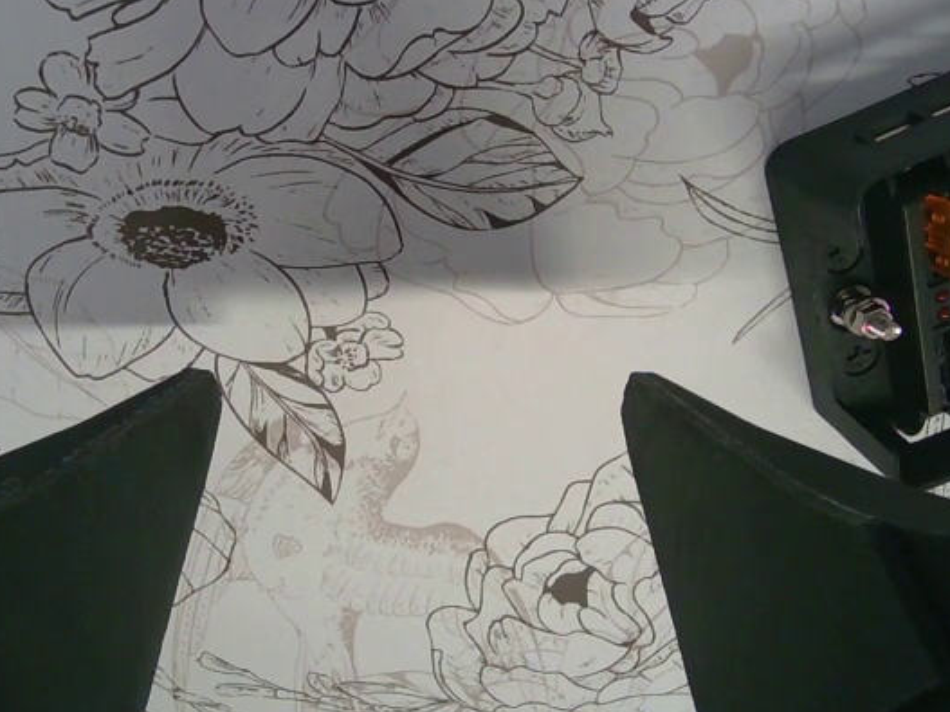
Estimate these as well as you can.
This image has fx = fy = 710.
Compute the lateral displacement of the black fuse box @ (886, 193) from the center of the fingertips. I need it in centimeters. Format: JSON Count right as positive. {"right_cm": 10.4}
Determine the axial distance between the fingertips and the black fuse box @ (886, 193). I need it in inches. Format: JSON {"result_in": 1.2}
